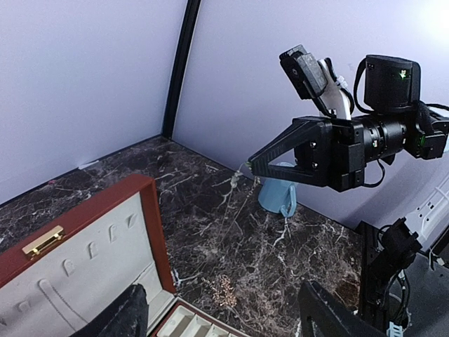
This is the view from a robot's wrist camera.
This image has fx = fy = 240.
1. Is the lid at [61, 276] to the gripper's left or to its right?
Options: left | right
left
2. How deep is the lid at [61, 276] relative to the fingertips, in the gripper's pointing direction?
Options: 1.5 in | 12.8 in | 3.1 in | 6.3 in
1.5 in
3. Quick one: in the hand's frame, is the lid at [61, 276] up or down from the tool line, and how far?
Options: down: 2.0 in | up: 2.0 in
down: 2.0 in
